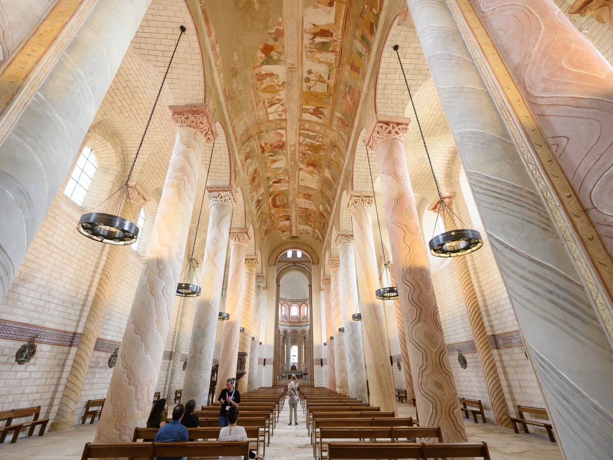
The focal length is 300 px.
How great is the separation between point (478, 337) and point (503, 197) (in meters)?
7.64

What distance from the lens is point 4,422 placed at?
538cm

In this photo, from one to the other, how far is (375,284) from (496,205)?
6344 mm

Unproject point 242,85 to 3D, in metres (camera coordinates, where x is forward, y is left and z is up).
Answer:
(8.49, 1.86, 4.12)

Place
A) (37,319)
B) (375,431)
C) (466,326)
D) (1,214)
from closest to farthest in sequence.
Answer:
(1,214), (375,431), (37,319), (466,326)

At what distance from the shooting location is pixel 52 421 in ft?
21.0

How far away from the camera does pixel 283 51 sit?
26.6ft

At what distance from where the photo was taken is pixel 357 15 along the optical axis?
6.95m

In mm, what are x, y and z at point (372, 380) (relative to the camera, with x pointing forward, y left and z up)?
(7109, -1530, -3535)

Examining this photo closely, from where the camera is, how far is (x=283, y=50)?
26.5 feet

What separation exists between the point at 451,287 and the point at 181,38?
407 inches

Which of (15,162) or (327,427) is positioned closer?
(15,162)

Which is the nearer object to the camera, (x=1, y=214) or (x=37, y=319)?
(x=1, y=214)

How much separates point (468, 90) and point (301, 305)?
31.1 m

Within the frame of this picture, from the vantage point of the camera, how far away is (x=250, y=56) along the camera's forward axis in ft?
26.3

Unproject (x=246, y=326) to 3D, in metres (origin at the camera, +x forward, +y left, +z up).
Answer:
(13.60, 2.78, -4.41)

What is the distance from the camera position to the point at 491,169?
7.40ft

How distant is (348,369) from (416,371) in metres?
5.69

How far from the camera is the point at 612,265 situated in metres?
1.66

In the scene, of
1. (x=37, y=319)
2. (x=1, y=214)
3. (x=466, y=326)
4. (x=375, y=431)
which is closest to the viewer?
(x=1, y=214)

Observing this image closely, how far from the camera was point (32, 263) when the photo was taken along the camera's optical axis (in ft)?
19.7

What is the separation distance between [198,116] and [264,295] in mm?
14551

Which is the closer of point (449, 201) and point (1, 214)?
point (1, 214)
